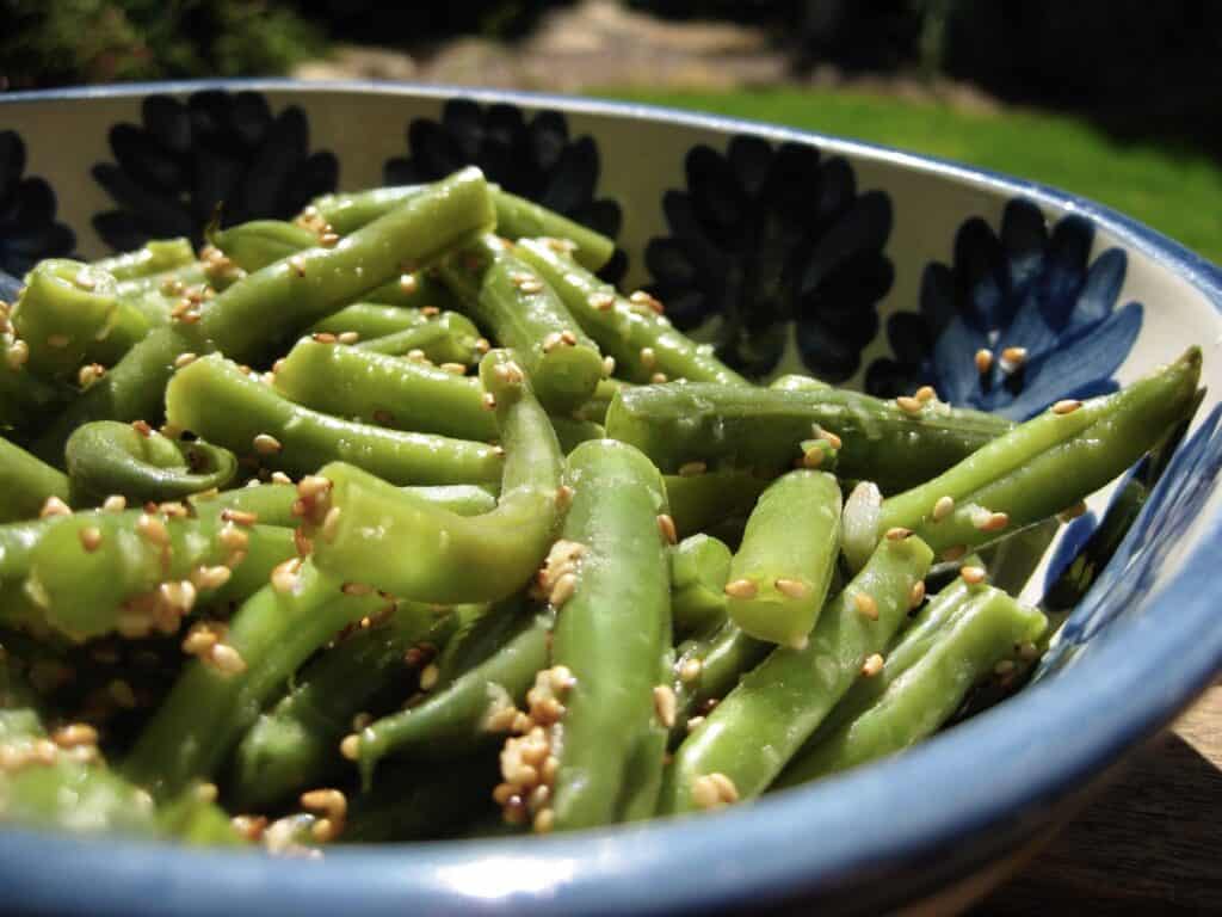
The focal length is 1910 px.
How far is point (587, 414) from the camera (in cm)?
23.4
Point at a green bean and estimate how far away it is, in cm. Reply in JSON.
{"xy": [281, 301], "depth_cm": 23.7}
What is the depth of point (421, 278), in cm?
25.9
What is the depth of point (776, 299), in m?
0.281
